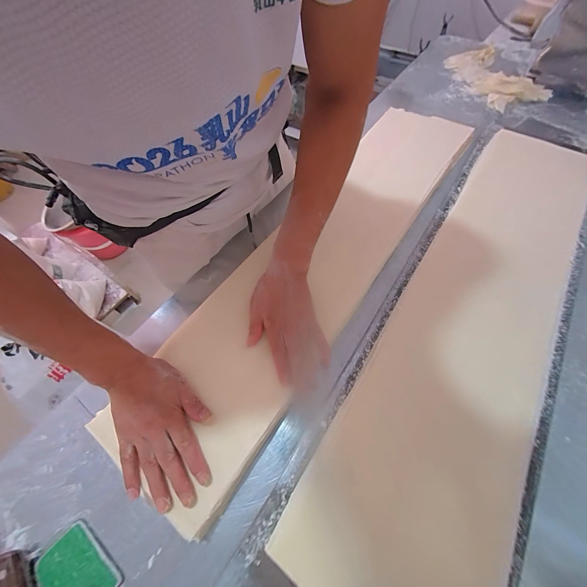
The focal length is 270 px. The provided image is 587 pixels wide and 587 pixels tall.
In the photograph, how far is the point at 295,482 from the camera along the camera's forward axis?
1.119ft

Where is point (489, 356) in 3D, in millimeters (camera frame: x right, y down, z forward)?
(314, 101, 437)

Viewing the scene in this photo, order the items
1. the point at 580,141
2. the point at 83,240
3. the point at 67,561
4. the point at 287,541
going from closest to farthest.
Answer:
the point at 287,541, the point at 67,561, the point at 580,141, the point at 83,240

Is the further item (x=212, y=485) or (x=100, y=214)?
(x=100, y=214)

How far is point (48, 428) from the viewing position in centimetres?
42.5

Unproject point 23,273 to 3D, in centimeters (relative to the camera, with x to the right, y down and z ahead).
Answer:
(-33.4, -2.4, 33.8)

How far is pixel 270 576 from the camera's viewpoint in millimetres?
299

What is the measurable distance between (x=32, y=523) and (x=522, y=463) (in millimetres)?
655

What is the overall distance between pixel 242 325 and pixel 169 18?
39.9 centimetres

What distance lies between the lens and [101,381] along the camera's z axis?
1.204 ft

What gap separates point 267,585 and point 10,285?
1.460 feet

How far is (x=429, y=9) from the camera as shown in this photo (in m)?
1.291

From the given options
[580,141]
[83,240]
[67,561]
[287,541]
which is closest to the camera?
[287,541]

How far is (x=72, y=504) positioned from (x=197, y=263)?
1.315 feet

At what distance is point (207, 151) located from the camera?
27.1cm

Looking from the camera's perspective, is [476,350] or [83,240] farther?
[83,240]

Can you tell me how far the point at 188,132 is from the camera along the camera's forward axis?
24.0cm

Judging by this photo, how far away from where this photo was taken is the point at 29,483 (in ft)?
1.291

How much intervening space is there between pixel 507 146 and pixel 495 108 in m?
0.187

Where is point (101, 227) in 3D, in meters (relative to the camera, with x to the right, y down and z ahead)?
(-0.331, -0.114, 0.471)

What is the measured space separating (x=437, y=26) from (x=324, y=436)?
183.6cm

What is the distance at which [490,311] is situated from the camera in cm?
48.2

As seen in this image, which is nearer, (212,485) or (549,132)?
(212,485)
